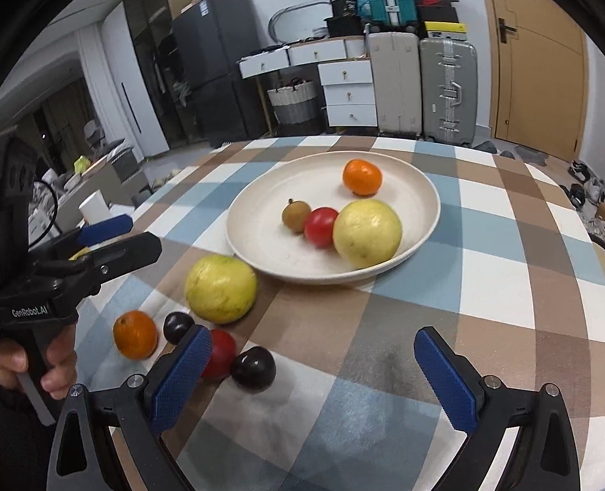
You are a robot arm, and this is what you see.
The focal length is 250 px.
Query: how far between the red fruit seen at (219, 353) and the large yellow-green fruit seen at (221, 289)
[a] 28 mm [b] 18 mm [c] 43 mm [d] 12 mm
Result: [c]
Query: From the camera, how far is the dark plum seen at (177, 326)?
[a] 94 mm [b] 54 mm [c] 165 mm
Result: [c]
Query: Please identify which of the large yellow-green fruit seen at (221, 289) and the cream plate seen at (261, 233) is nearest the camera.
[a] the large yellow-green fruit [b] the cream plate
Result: [a]
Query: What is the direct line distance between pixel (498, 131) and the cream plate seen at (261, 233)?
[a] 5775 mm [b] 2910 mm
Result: [b]
